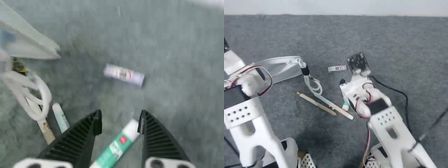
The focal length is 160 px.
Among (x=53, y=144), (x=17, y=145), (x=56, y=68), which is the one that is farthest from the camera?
(x=56, y=68)

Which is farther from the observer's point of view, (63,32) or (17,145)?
(63,32)

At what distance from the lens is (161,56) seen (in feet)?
0.942

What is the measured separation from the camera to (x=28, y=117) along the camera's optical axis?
0.751 feet

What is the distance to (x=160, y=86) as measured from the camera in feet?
0.805

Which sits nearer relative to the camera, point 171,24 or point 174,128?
point 174,128

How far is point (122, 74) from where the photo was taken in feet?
0.808

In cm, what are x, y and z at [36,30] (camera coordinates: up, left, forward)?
(11.5, 16.7, 33.9)

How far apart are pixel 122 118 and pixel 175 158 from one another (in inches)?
5.86

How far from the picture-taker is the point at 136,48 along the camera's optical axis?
0.307 m

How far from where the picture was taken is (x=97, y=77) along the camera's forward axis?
0.824 feet

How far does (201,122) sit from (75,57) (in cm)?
23.8

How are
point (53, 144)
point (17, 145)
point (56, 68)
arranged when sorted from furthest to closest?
point (56, 68) > point (17, 145) > point (53, 144)

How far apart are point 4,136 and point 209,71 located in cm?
32.3

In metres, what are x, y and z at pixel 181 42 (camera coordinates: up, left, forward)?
(0.081, -0.128, 0.307)

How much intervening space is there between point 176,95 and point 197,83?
0.130 feet

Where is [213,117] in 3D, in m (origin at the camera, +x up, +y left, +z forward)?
(-0.046, -0.137, 0.222)

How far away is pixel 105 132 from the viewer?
21.9cm

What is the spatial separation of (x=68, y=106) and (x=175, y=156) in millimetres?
187

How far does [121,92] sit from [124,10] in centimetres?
20.9

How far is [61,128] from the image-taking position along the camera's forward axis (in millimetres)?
218

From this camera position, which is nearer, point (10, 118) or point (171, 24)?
point (10, 118)

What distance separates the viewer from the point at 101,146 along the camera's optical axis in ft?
0.696
